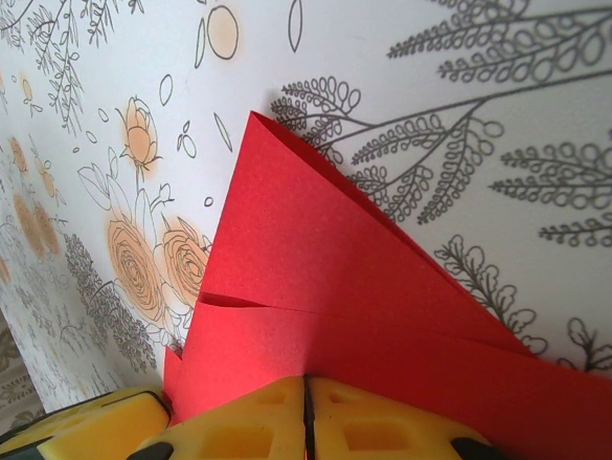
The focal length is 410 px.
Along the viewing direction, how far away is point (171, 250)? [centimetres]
12.0
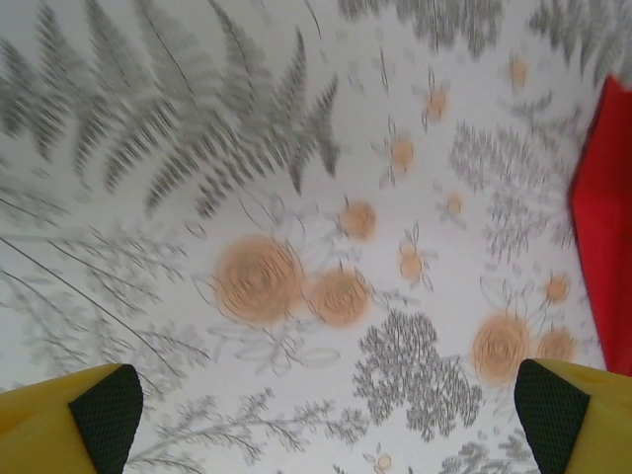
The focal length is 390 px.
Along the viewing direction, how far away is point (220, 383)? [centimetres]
17.3
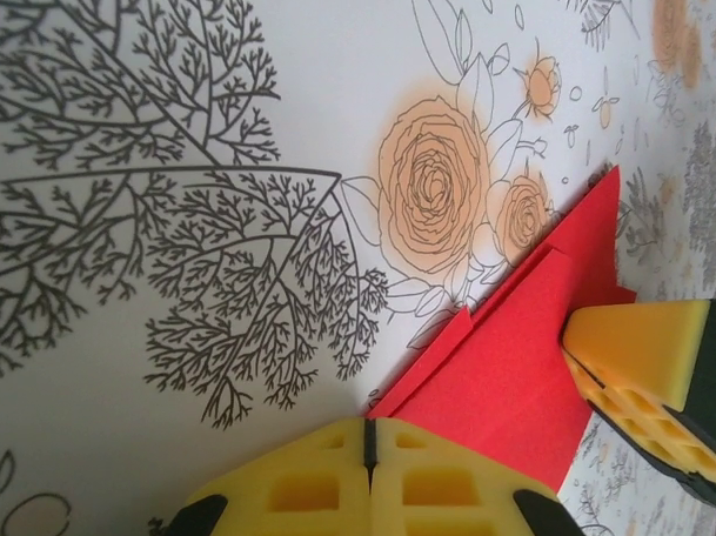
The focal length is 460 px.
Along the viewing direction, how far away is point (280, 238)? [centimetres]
7.8
